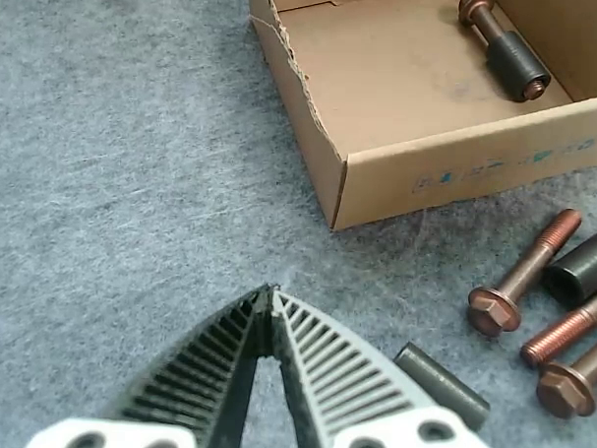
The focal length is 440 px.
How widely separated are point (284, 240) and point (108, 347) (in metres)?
0.08

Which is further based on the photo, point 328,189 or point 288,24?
point 288,24

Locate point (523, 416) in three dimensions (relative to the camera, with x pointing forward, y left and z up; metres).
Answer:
(0.161, -0.082, -0.069)

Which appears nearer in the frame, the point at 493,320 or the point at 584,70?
the point at 493,320

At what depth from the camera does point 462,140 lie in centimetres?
15.7

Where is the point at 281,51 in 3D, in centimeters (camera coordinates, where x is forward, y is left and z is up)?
(18.9, 0.7, 7.3)

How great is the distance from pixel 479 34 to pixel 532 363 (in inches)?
7.21

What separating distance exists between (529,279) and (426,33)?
0.15 metres

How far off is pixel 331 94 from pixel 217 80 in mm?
62

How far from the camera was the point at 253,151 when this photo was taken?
21.7 cm

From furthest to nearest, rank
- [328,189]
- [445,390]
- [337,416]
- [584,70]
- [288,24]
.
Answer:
[288,24], [584,70], [328,189], [445,390], [337,416]

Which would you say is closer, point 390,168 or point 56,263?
point 390,168

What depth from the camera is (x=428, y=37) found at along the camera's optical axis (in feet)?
0.83

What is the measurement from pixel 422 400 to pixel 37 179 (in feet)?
0.65

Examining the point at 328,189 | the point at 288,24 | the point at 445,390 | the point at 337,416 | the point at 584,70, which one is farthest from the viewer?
the point at 288,24

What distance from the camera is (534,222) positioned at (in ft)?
0.65

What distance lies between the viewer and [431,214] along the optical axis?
0.20 metres

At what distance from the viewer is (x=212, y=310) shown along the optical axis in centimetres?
17.8

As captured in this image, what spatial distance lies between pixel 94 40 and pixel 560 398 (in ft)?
0.92

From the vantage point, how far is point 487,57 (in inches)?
9.67

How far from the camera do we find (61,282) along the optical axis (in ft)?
0.60

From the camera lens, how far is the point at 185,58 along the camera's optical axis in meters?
0.25

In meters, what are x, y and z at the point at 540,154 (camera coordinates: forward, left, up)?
(0.184, -0.100, 0.029)
